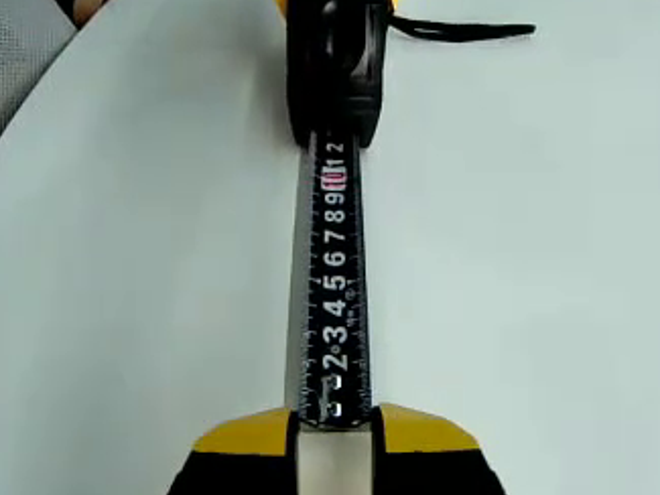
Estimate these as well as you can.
Check: the case at pixel (338, 49) nearer than 40 centimetres to camera?
Yes.
Is the blade at pixel (334, 285) farther from the camera than the point at (167, 98), or is it the other way around?
The point at (167, 98).
Estimate the extra distance from the camera to the point at (466, 287) compared with the point at (330, 429).
~4.1 centimetres.
In terms of distance to the camera, which is greater: the point at (537, 410) or the point at (177, 250)?
The point at (177, 250).
Depth to the point at (222, 240), please.
~17.8 centimetres.
Quick one: depth of the point at (354, 297)?
~15.0 centimetres.
Measure the case at pixel (338, 49) to the blade at pixel (334, 285), straight line.
~9.7 centimetres.
How far from the point at (330, 429) is the point at (537, 410)?
~7.8 centimetres.
